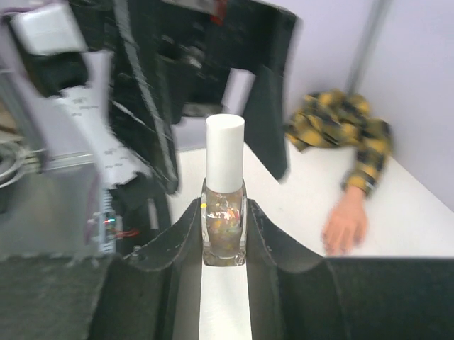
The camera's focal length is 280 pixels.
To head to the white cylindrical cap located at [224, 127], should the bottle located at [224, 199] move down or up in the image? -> up
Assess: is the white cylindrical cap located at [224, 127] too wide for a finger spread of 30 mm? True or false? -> false
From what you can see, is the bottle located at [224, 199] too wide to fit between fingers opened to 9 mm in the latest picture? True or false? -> true
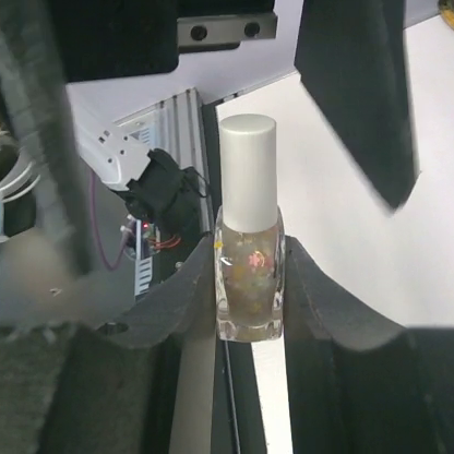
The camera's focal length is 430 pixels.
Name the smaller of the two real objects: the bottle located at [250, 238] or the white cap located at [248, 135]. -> white cap
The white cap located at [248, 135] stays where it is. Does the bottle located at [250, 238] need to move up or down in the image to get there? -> up
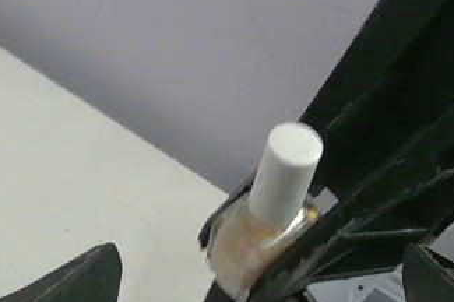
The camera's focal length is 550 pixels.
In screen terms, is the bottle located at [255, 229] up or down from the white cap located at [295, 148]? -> down
